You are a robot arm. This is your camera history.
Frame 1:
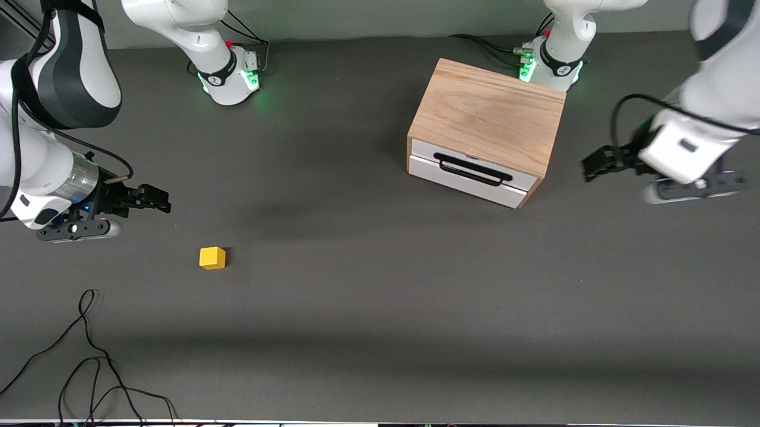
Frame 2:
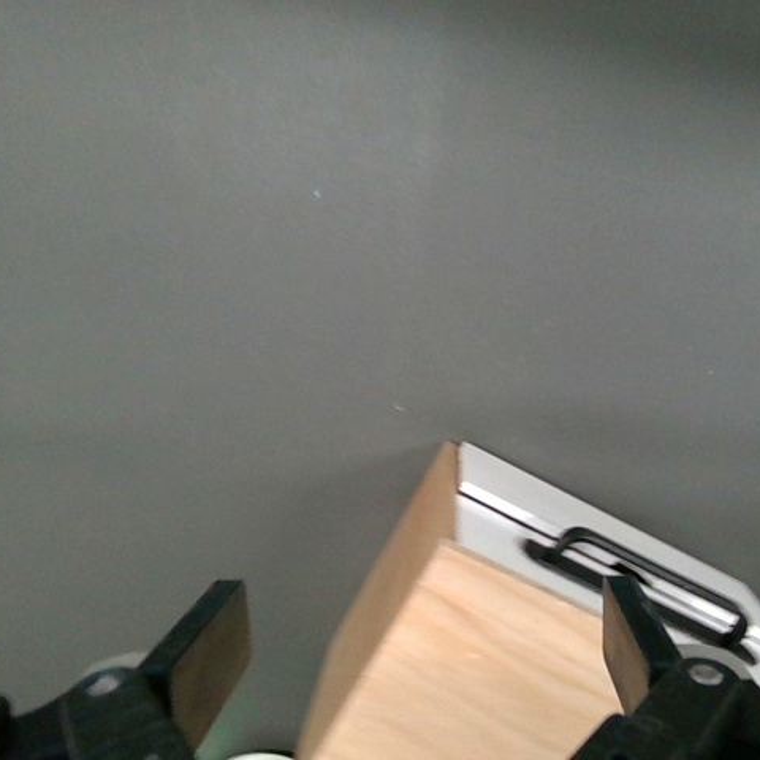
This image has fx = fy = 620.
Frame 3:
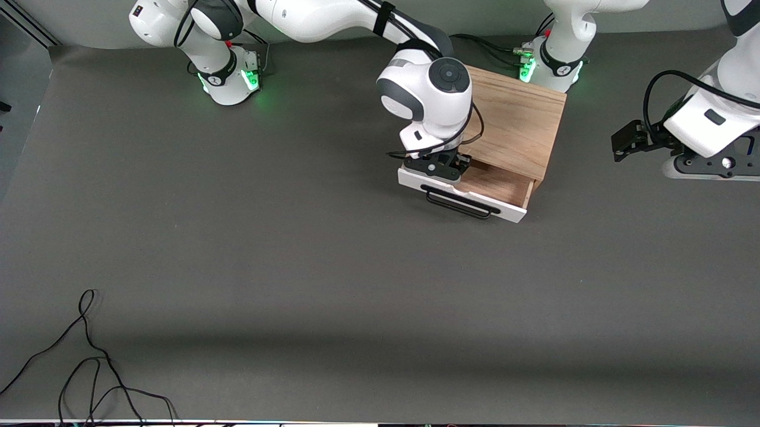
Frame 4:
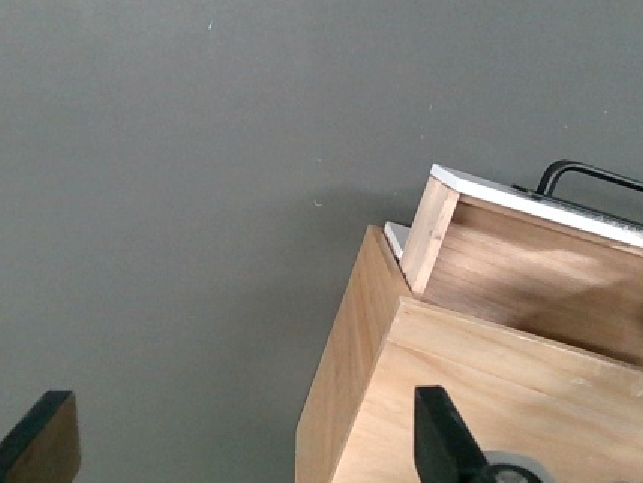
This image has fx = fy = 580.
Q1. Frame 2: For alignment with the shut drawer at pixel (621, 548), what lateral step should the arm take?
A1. Right 12.2 centimeters.

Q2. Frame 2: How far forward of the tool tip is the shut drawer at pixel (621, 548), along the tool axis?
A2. 27.6 centimeters.

